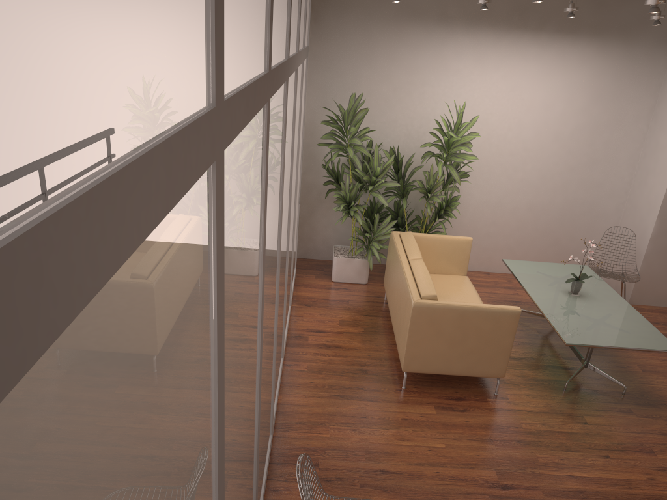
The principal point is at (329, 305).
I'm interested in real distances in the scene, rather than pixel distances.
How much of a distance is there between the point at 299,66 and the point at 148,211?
12.8 feet

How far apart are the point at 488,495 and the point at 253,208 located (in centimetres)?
274

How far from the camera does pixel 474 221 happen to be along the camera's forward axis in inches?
280

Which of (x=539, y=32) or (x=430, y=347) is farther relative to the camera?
(x=539, y=32)

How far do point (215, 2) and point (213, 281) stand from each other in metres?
0.53

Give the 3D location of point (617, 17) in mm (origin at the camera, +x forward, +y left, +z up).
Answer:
(6140, -3083, 3083)

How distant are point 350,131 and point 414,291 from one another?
85.7 inches

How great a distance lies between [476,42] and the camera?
20.5 ft

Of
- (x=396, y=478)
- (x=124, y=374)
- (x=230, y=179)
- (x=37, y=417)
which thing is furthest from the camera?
(x=396, y=478)

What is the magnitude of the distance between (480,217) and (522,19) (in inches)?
86.2

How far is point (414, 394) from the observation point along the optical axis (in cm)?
472

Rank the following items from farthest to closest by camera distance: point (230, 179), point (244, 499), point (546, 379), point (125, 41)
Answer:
1. point (546, 379)
2. point (244, 499)
3. point (230, 179)
4. point (125, 41)

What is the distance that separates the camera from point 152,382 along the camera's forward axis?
2.60 ft

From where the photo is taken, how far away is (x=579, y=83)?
6.42m

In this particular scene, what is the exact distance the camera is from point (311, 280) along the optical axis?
6.69m

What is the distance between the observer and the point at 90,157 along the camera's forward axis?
524mm

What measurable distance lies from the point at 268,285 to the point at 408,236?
10.8ft

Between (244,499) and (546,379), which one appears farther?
(546,379)

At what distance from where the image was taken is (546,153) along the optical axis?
676 centimetres

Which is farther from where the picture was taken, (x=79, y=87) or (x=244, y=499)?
(x=244, y=499)

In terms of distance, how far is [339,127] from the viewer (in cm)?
592

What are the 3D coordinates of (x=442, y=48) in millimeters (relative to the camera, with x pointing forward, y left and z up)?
(6273, -1238, 2809)

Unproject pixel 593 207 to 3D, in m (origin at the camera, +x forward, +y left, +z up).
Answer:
(7.04, -3.23, 1.21)
